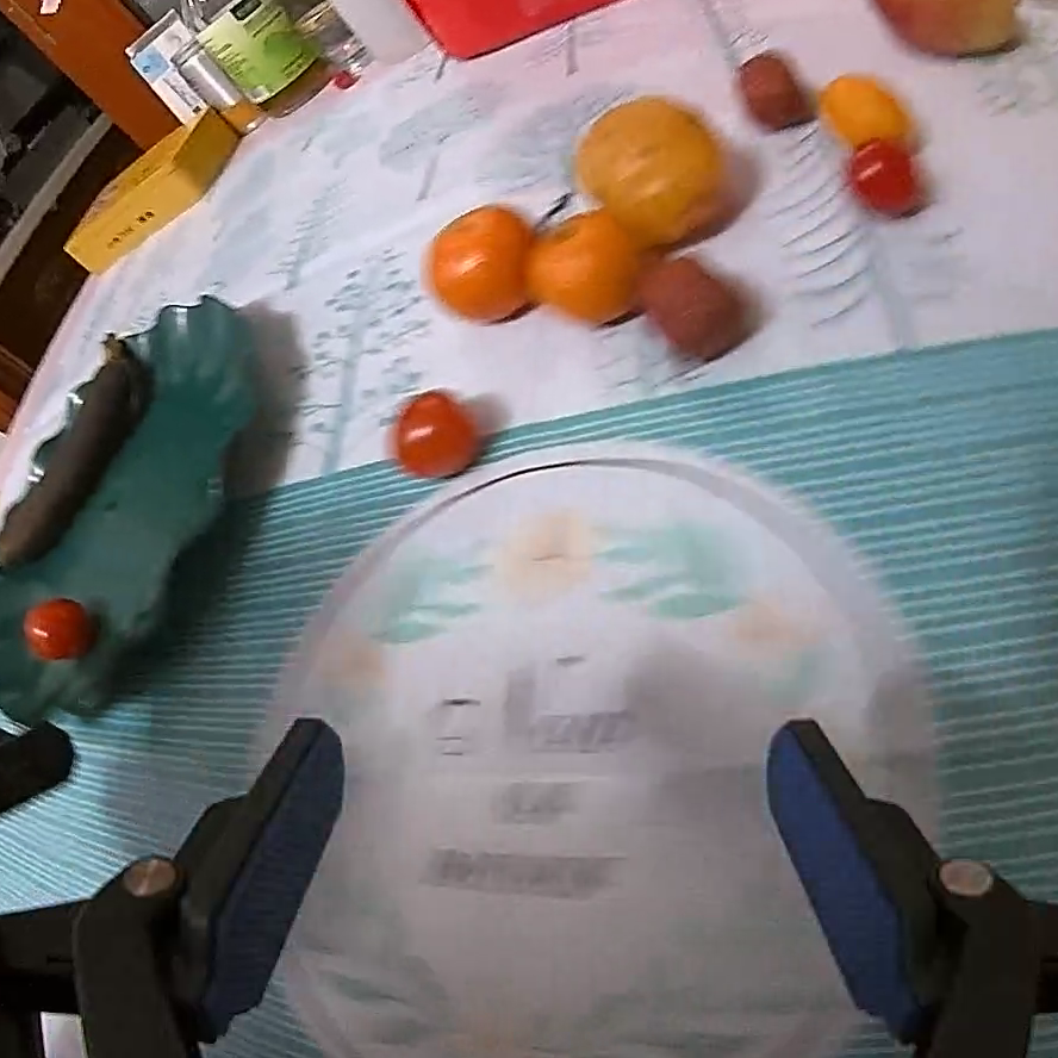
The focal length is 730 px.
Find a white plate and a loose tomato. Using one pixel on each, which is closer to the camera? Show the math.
White plate: pixel (839, 597), depth ≈ 16.8 cm
Loose tomato: pixel (436, 433), depth ≈ 22.6 cm
Comparison: 16.8 < 22.6
Closer to the camera: white plate
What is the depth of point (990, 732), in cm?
13.8
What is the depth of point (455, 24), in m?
0.378
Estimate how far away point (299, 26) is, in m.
0.473
